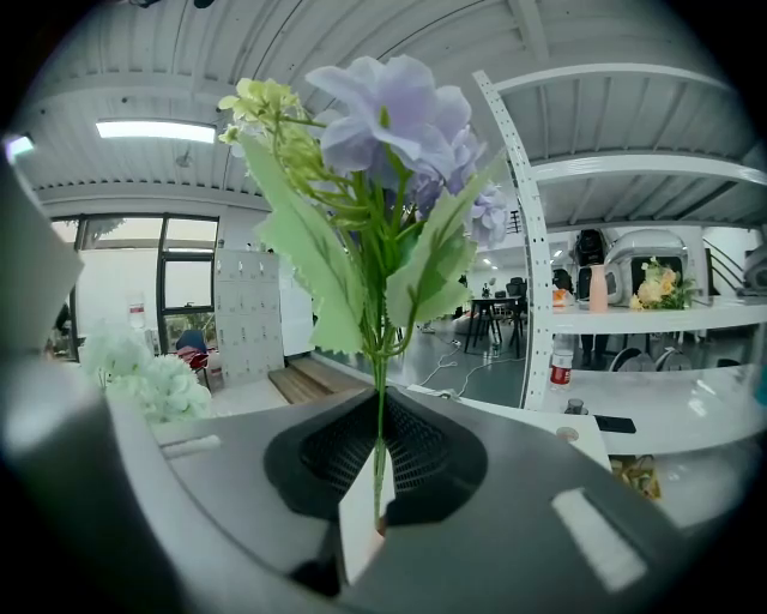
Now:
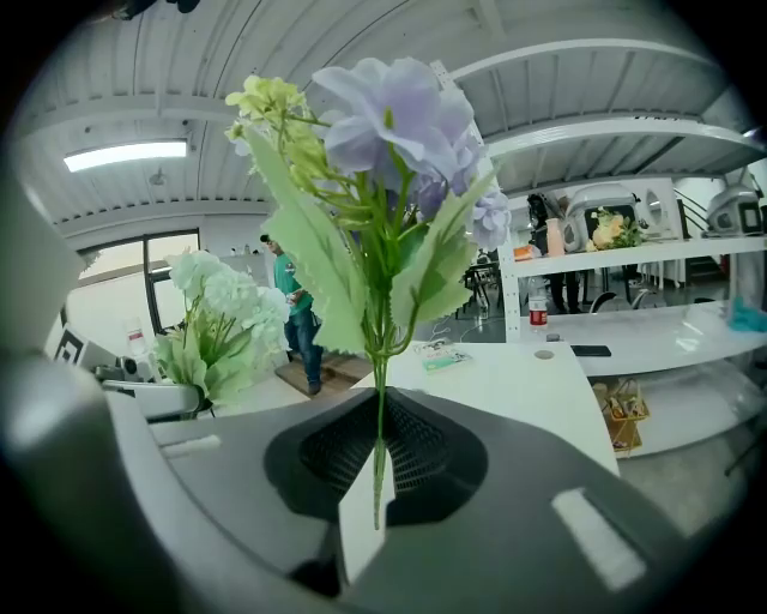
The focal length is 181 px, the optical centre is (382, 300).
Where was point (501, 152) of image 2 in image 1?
[549, 177]
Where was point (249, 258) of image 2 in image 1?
[264, 256]
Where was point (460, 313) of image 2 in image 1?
[470, 347]
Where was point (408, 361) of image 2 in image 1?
hidden
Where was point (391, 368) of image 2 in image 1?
hidden
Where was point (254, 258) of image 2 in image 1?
[268, 256]
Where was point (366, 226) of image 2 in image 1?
moved
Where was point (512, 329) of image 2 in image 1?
[534, 393]
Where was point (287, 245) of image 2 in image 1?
moved
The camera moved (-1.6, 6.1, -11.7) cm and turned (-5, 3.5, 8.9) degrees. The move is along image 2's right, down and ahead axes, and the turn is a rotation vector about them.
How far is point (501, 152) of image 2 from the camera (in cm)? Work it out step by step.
Match in image 1: (549, 177)
Lens distortion: too large to triangulate
Estimated depth ~ 45.2 cm
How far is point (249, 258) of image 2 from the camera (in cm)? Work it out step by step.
Match in image 1: (264, 256)
Lens distortion: too large to triangulate
Estimated depth ~ 230.9 cm
